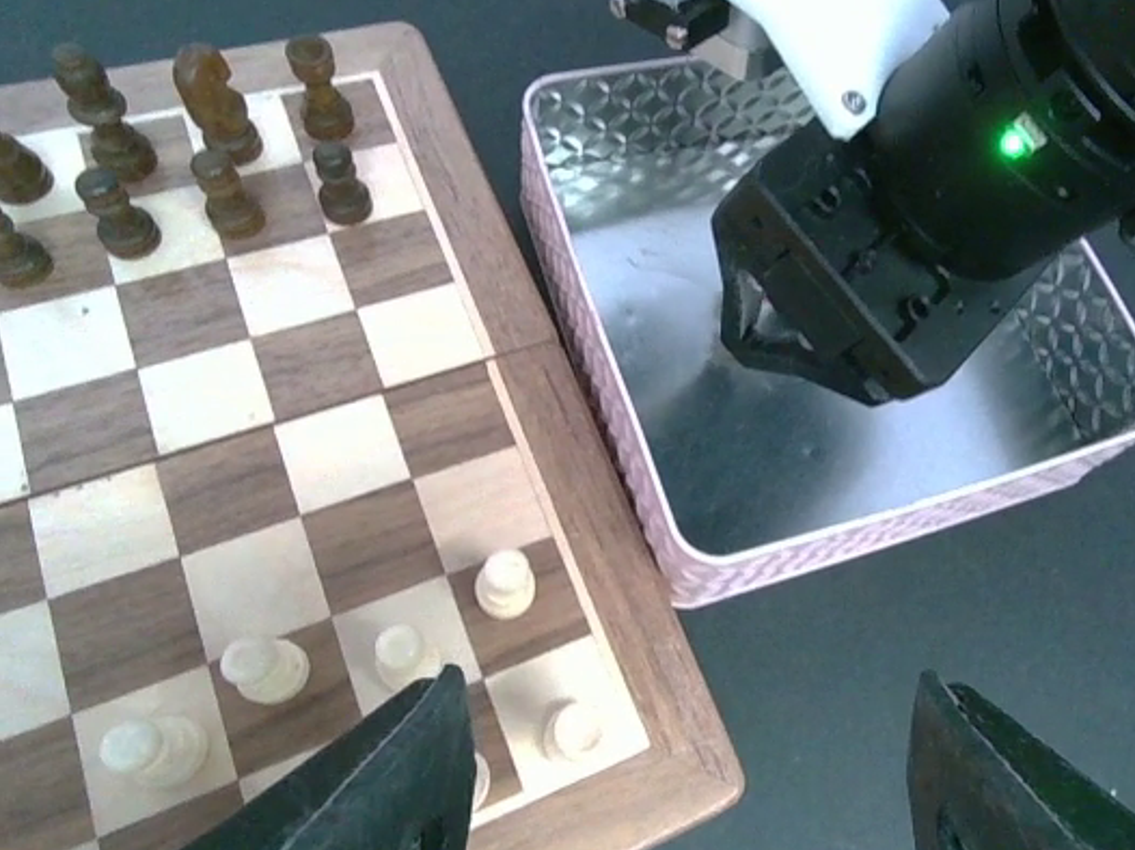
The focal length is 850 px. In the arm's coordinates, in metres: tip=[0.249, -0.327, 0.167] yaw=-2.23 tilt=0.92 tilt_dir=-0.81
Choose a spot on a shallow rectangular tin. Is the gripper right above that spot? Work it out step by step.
Shallow rectangular tin: at (764, 482)
Where the gripper would land: (597, 792)
Gap right in the picture ≈ 0.051 m
Gap up in the picture ≈ 0.096 m
Picture right, in the arm's axes = (cos(yaw), sin(yaw)) = (cos(-2.23), sin(-2.23)) = (-0.612, -0.790)
Picture up, in the arm's axes = (-sin(yaw), cos(yaw)) = (0.790, -0.612)
Move = gap right · picture right + gap up · picture up = 0.051 · (-0.612, -0.790) + 0.096 · (0.790, -0.612) = (0.045, -0.099) m
Goal = tip + move = (0.249, -0.327) + (0.045, -0.099) = (0.294, -0.426) m
Length of the move = √(0.045² + (-0.099)²) = 0.109 m
Lined up (within 0.02 m)? 0.109 ≥ 0.02, so no
